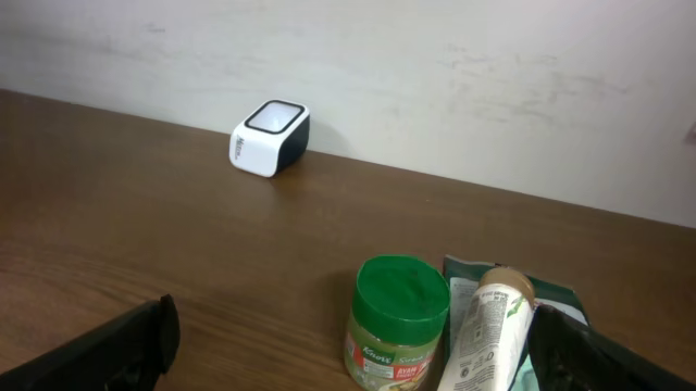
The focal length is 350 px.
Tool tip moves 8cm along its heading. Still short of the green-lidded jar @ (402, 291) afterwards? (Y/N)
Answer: Y
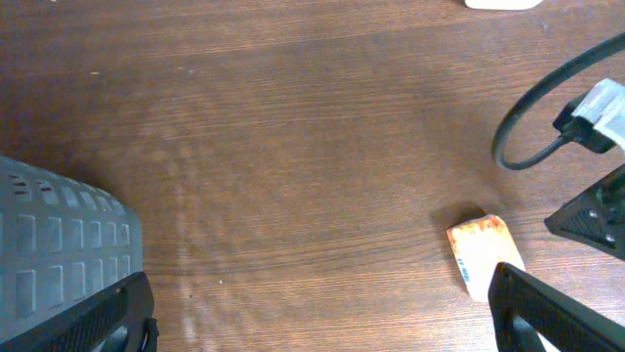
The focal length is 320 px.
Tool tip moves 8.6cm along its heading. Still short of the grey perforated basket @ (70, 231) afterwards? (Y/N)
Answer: Y
